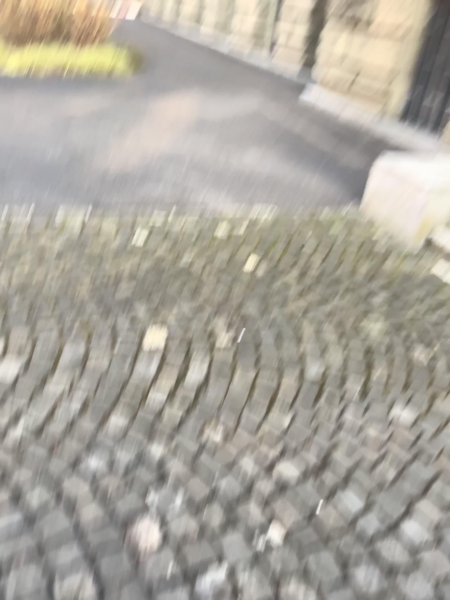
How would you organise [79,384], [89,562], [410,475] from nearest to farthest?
[89,562], [410,475], [79,384]

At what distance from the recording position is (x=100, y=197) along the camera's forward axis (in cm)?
418

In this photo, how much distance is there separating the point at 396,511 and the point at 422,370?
1.91ft

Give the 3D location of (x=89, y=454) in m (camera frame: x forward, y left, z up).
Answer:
(1.58, 0.43, -0.51)

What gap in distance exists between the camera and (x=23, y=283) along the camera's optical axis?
92.6 inches

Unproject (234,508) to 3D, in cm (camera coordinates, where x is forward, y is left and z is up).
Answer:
(148, -3, -64)

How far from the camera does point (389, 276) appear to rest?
2748 millimetres

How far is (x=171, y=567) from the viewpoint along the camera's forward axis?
1.28 meters

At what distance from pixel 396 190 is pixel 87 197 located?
2427 millimetres

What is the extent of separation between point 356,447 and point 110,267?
4.91 feet

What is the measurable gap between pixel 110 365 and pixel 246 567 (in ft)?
2.95

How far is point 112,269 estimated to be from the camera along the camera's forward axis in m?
2.56

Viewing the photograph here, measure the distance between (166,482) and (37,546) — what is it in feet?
1.28

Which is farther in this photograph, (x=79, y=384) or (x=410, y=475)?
(x=79, y=384)

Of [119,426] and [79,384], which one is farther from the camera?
[79,384]

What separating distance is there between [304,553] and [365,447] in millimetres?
456

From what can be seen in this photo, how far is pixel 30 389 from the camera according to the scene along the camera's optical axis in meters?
1.76

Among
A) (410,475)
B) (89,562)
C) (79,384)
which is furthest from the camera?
(79,384)

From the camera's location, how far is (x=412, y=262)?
278 centimetres

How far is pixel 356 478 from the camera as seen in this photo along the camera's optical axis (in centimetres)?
164

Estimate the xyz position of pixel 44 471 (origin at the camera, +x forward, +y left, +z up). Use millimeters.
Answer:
(1489, 537, -531)

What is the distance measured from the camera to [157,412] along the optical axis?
1.75 metres
